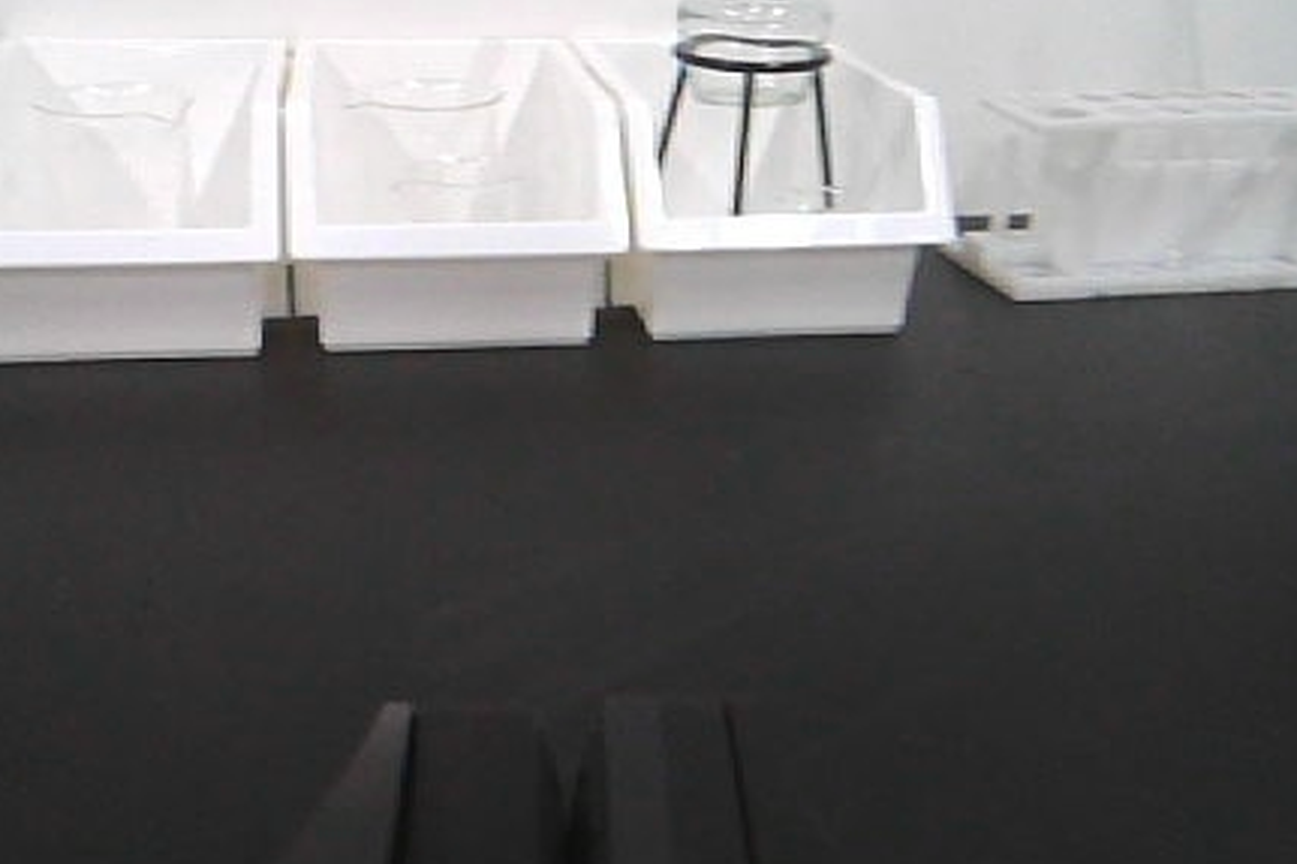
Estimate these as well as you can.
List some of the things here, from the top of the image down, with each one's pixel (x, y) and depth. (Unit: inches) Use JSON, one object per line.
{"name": "black metal ring stand", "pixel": [747, 58], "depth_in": 28.3}
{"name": "white plastic bin", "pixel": [443, 191], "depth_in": 31.1}
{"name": "white plastic bin", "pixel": [696, 269], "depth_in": 27.8}

